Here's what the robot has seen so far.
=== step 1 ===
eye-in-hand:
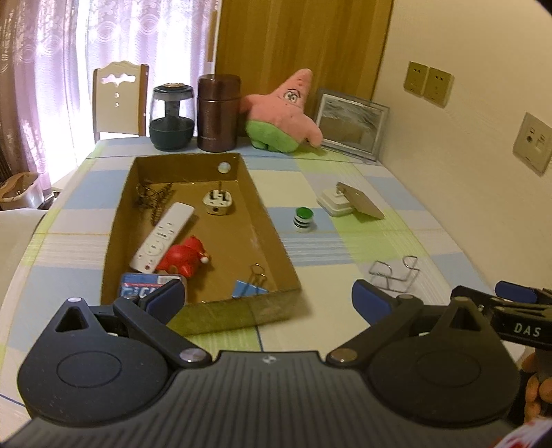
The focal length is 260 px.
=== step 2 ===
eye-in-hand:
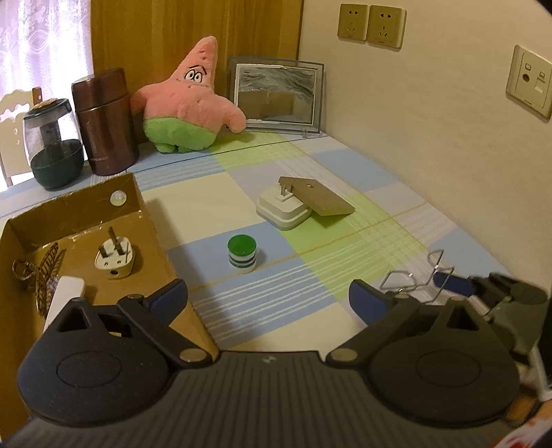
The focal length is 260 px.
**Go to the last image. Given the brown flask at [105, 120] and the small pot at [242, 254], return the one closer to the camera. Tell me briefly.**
Should be the small pot.

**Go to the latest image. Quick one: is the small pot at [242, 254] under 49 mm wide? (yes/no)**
yes

